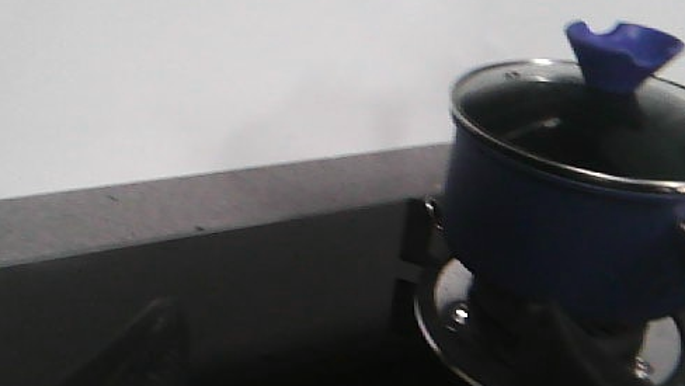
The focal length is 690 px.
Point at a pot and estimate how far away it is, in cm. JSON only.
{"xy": [600, 181], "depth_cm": 32.0}
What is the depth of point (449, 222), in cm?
40.5
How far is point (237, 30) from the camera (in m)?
0.56
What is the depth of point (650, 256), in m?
0.33
